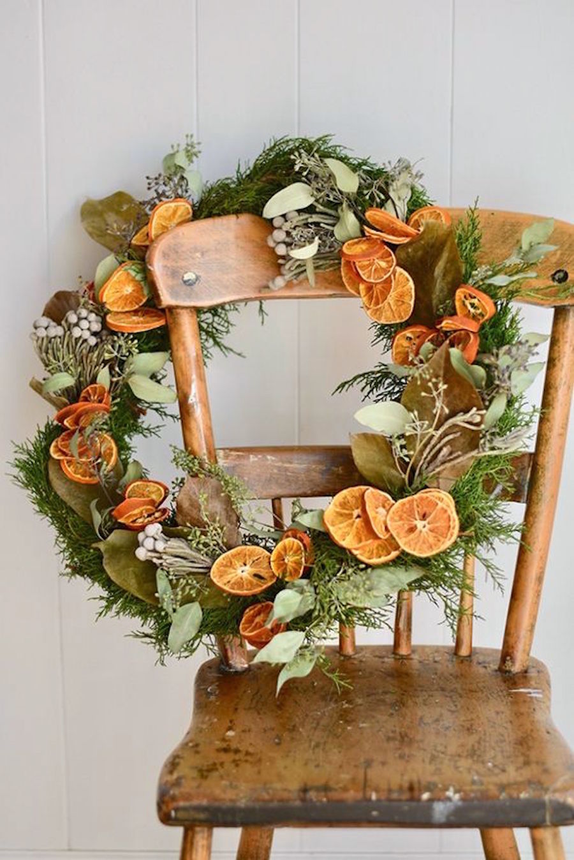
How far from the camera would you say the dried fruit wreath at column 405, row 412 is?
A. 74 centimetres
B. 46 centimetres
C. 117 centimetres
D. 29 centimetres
C
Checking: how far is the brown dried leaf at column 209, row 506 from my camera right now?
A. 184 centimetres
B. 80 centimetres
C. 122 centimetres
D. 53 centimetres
C
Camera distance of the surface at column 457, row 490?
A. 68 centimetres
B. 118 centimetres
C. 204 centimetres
B
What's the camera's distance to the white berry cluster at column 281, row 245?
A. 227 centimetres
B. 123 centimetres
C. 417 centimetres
B
